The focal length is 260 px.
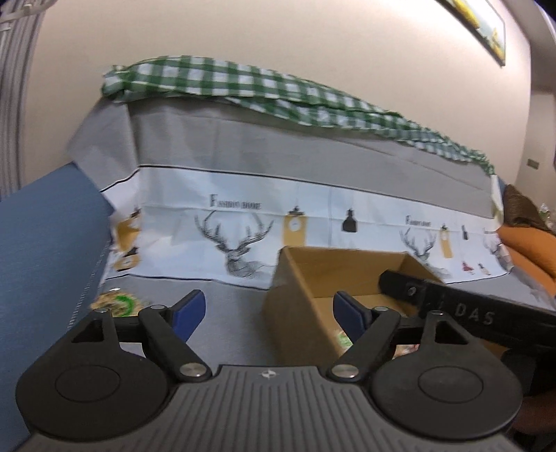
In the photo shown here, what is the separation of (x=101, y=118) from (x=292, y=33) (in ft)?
2.014

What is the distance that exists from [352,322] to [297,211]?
551 mm

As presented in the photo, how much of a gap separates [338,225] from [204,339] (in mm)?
477

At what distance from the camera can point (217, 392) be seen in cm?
5.3

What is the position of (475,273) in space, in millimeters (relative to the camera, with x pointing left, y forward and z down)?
(-791, 763, 158)

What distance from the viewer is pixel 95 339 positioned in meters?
0.075

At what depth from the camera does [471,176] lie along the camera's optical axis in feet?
2.939

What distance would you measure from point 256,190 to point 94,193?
0.371 m

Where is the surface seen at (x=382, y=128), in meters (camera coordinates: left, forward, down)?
(-0.335, 0.685, -0.315)

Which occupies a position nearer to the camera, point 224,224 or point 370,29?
point 224,224

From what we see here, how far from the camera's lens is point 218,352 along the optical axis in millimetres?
330

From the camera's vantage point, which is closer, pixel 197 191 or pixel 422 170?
pixel 197 191

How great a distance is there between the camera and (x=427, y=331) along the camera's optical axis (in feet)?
0.241

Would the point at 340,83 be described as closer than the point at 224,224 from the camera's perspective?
No

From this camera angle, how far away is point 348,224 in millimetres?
699

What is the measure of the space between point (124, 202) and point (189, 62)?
369mm

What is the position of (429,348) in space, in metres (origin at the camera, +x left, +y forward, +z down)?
(-0.049, 0.063, 0.036)

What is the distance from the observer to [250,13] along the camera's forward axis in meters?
0.581

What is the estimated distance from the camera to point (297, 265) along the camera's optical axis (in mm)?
413

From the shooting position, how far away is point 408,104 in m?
0.820

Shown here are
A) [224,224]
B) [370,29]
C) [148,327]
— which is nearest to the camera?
[148,327]

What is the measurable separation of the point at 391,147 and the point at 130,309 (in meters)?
0.799

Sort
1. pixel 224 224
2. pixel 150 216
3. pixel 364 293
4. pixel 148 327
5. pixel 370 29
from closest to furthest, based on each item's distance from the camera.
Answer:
pixel 148 327 → pixel 364 293 → pixel 150 216 → pixel 224 224 → pixel 370 29
